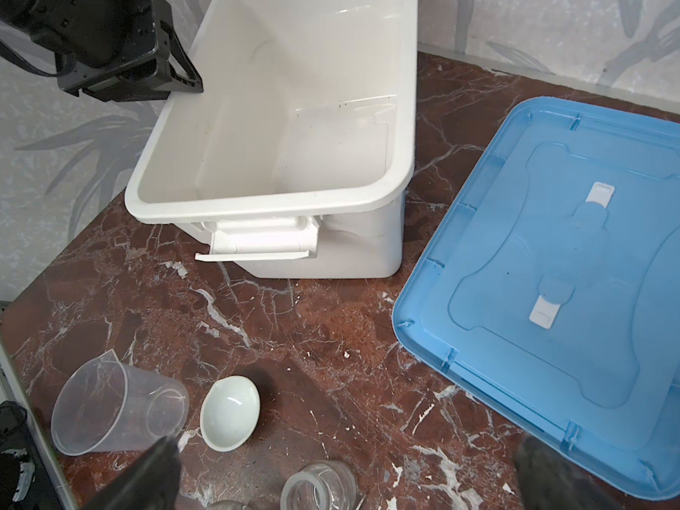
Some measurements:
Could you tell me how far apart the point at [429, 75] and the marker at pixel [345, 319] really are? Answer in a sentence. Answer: I can't find the marker in this picture.
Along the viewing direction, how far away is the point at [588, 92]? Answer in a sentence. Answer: In this image, the depth of the point at [588, 92] is roughly 0.414 m.
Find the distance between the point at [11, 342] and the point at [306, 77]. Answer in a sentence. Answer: The point at [306, 77] lies at a distance from the point at [11, 342] of about 0.556 m.
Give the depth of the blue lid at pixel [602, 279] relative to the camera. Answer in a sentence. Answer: The depth at the blue lid at pixel [602, 279] is 0.309 m.
